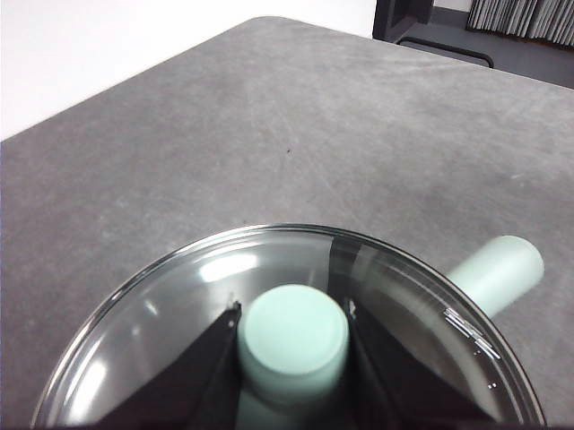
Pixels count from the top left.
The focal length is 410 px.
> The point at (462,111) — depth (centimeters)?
55.8 cm
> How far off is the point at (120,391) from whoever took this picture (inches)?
5.8 in
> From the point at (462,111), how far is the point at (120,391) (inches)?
21.4 in
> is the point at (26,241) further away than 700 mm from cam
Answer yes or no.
no
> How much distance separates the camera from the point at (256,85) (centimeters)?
59.1 cm
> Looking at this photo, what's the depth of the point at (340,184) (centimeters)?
44.0 cm
